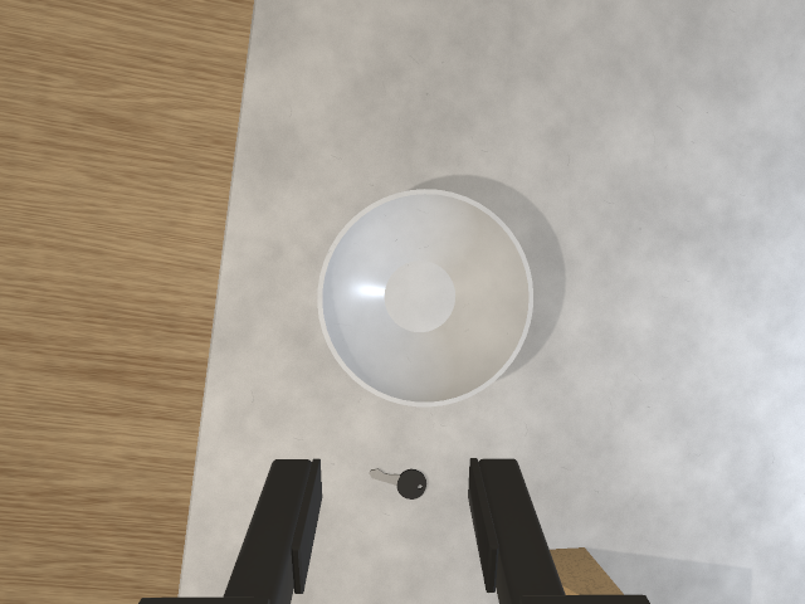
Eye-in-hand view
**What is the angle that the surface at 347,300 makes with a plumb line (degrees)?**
approx. 50°

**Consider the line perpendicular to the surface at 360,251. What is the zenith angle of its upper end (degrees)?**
approx. 41°

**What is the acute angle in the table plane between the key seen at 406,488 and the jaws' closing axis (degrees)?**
approx. 28°

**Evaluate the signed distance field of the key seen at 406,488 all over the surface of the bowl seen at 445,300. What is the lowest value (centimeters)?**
approx. 7 cm

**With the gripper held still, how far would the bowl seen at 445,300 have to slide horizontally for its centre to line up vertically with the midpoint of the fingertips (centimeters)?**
approx. 5 cm

